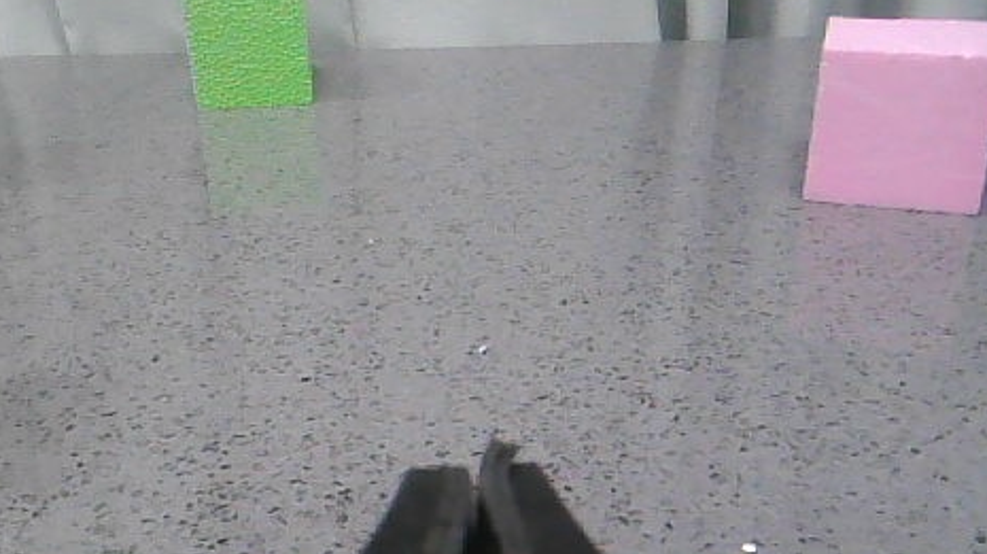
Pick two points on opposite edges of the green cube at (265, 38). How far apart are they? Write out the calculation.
Real size ≈ 6.1 cm
Edges: (188, 44), (309, 36)
Apparent size = √((309 - 188)² + (44 - 36)²) = 121 px
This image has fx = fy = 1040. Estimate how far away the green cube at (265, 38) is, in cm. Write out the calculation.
Depth = focal length · real size / apparent size = 1040 · 6.1 / 121 = 52.4 cm
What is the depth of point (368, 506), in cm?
24.6
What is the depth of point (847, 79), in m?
0.39
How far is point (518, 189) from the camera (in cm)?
43.3
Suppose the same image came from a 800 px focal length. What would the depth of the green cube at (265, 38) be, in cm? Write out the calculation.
Depth = focal length · real size / apparent size = 800 · 6.1 / 121 = 40.3 cm
